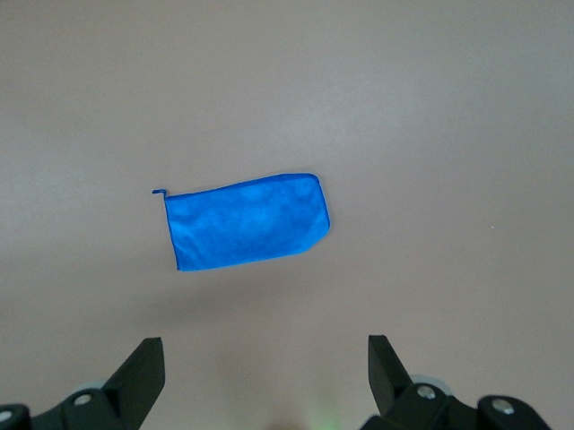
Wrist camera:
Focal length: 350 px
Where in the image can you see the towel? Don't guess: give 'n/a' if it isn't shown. [247, 222]
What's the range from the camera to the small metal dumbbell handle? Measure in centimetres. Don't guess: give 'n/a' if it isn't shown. n/a
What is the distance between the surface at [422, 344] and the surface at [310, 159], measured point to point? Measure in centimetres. Roughly 41.8 centimetres in a straight line.
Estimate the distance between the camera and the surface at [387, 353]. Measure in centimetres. I'd say 12.9 centimetres.
